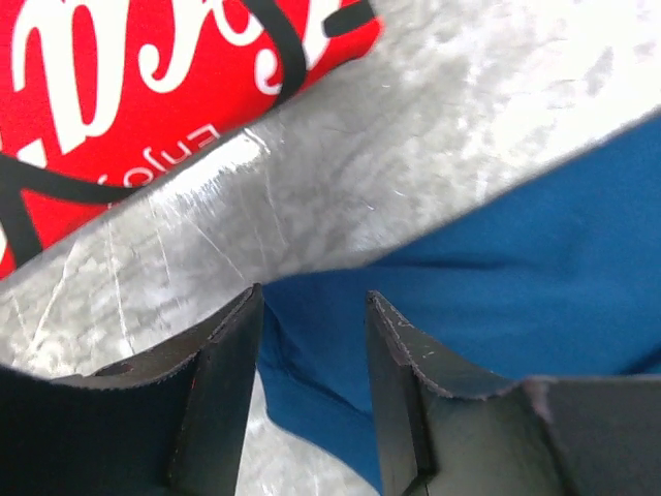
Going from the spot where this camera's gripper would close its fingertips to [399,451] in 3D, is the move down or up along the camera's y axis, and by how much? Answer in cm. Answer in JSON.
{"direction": "down", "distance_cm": 2.1}

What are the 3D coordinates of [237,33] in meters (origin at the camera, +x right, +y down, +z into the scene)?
(-0.025, -0.060, 0.110)

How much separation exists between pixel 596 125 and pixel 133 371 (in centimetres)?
20.0

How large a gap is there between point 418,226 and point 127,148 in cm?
11.8

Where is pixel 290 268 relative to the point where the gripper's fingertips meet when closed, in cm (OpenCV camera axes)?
(-1.1, -1.0, 2.8)

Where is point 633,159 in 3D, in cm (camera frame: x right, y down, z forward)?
(13.5, -4.0, 17.8)

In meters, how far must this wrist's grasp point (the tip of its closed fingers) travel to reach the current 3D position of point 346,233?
0.039

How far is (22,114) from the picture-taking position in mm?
100

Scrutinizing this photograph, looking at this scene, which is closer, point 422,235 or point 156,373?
point 156,373

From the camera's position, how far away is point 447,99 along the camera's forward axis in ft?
0.543

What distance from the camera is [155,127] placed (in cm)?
11.2

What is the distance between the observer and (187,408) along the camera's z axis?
73 millimetres

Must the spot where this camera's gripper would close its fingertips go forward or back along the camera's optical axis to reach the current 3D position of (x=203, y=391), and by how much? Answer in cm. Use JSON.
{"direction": "back", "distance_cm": 6.7}

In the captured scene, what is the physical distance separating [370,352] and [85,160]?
10.0cm

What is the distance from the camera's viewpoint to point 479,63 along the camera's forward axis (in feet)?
0.535

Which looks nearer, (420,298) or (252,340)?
(252,340)

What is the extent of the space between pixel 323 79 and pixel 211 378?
121 mm

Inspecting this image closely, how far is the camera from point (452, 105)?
16.6cm

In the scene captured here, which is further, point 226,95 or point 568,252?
point 568,252

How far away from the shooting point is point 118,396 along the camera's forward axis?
0.163ft

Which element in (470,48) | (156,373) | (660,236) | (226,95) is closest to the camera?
(156,373)

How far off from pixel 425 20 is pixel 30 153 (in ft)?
0.466

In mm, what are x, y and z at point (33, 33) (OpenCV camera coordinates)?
(-72, -53, 98)

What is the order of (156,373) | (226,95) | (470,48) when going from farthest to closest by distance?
(470,48)
(226,95)
(156,373)

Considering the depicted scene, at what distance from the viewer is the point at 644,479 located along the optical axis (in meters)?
0.029

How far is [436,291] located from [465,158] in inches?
2.39

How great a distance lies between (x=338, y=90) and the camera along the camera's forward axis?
0.524 feet
